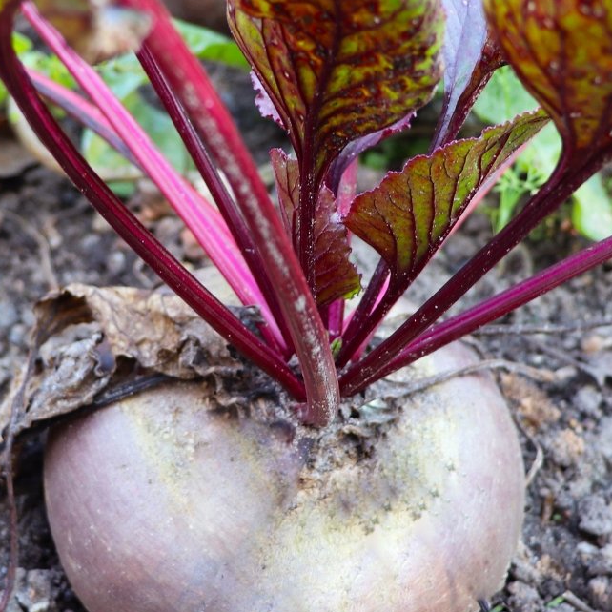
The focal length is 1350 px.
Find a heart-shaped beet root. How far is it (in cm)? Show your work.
Location: (292, 540)
Endpoints: (58, 544), (516, 530)
Apparent size = sqrt((516 - 58)^2 + (544 - 530)^2) = 458 px
True size ≈ 9.7 cm
Distance = focal length * true size / apparent size = 1350 * 9.7 / 458 = 28.6 cm
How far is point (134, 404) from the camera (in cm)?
30.0
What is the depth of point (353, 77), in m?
0.25
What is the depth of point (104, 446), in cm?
29.8
